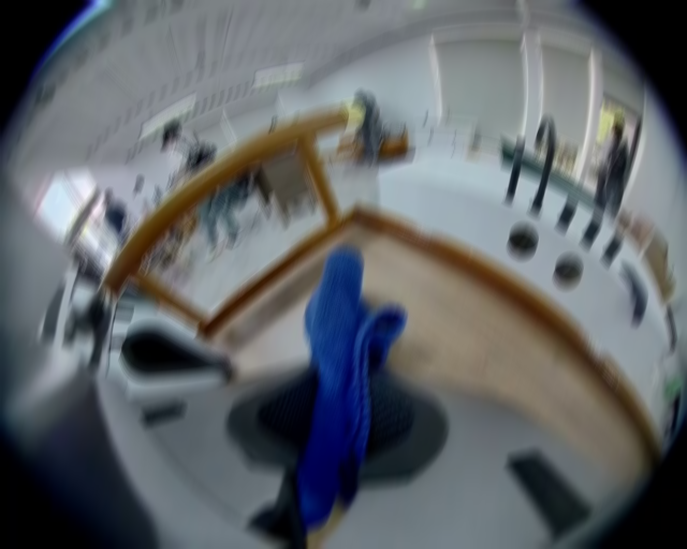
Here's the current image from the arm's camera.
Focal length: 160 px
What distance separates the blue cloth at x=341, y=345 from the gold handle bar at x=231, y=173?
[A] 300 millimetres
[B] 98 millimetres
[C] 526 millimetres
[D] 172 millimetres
D

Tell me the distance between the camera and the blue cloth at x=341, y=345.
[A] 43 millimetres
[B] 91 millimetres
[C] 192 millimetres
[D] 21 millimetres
B

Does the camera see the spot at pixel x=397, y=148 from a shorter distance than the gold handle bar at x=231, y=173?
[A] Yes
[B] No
B

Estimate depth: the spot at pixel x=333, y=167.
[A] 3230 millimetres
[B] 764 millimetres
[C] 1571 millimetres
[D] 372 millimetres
A

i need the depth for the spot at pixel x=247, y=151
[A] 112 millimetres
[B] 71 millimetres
A

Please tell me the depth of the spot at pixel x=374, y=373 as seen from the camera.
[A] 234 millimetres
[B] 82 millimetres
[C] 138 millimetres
B

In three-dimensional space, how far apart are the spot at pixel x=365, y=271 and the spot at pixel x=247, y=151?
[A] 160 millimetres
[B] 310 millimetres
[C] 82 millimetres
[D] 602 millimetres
A

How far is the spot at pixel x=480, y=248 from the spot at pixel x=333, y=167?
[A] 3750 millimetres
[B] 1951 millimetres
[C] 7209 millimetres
A

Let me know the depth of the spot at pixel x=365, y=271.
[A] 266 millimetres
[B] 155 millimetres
B

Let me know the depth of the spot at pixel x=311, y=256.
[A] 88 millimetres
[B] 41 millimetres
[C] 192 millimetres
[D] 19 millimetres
C

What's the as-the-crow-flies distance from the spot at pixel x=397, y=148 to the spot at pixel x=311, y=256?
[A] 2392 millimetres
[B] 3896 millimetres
B

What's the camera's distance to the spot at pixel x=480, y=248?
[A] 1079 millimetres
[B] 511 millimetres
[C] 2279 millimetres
B

